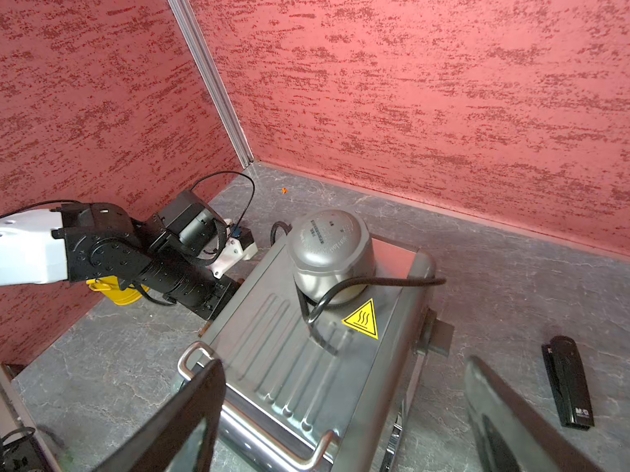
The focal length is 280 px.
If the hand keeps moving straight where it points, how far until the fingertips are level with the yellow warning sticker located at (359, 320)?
About 0.110 metres
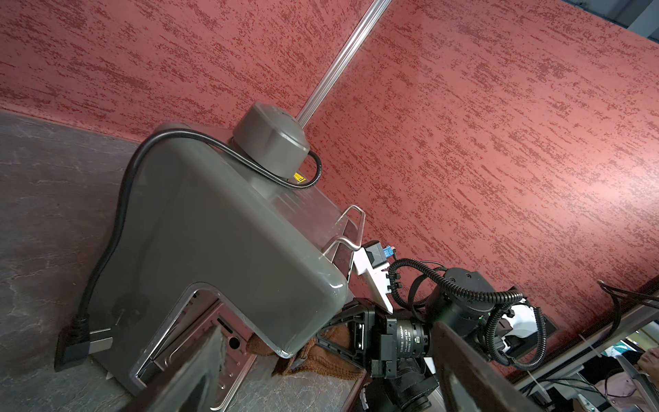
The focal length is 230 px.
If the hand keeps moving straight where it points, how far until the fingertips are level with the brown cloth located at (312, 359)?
About 0.117 metres
